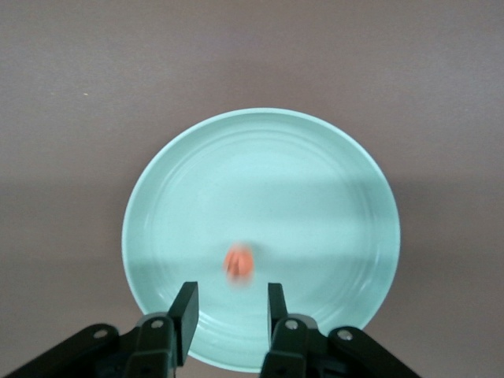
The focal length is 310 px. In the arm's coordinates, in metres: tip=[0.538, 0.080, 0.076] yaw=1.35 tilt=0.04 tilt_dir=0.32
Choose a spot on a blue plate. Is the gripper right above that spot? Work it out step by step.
Blue plate: at (273, 180)
Spot straight below the gripper: (237, 252)
Gap right in the image ~ 0.027 m
Gap up in the image ~ 0.057 m
Image right, in the arm's axes = (cos(yaw), sin(yaw)) = (cos(1.35), sin(1.35)) = (0.219, 0.976)
Image up, in the arm's axes = (-sin(yaw), cos(yaw)) = (-0.976, 0.219)
Move = gap right * image right + gap up * image up = 0.027 * (0.219, 0.976) + 0.057 * (-0.976, 0.219) = (-0.050, 0.039) m
Goal = tip + move = (0.538, 0.080) + (-0.050, 0.039) = (0.488, 0.119) m
Distance to move = sqrt((-0.050)**2 + 0.039**2) = 0.063 m
Lined up (within 0.02 m)? 0.063 >= 0.02, so no
